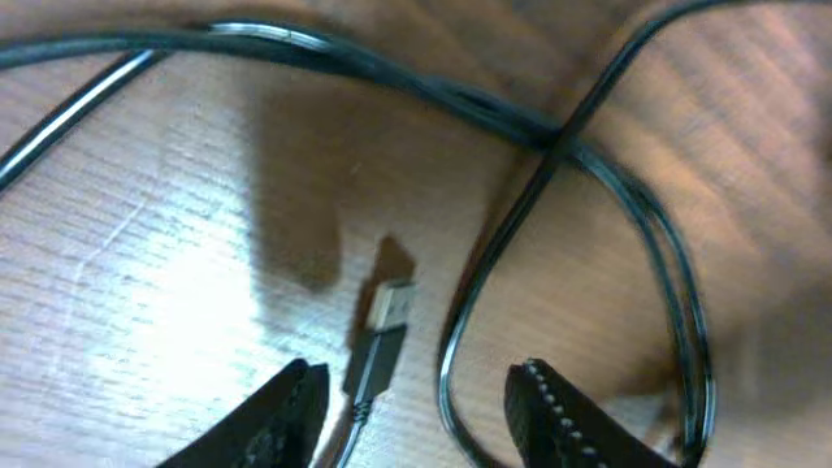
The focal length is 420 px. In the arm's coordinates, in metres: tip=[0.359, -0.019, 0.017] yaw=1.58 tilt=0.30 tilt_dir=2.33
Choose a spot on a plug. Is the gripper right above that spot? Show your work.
Plug: pixel (391, 306)
Spot straight below the gripper: (395, 330)
Gap right in the picture ≈ -0.001 m
Gap up in the picture ≈ 0.008 m
Picture right, in the arm's axes = (cos(yaw), sin(yaw)) = (cos(1.58), sin(1.58)) = (-0.009, 1.000)
Picture up, in the arm's axes = (-sin(yaw), cos(yaw)) = (-1.000, -0.009)
Move = gap right · picture right + gap up · picture up = -0.001 · (-0.009, 1.000) + 0.008 · (-1.000, -0.009) = (-0.008, -0.001) m
Goal = tip + move = (0.359, -0.019) + (-0.008, -0.001) = (0.351, -0.020) m
Length of the move = √((-0.008)² + (-0.001)²) = 0.008 m
Lined up (within 0.02 m)? 0.008 < 0.02, so yes
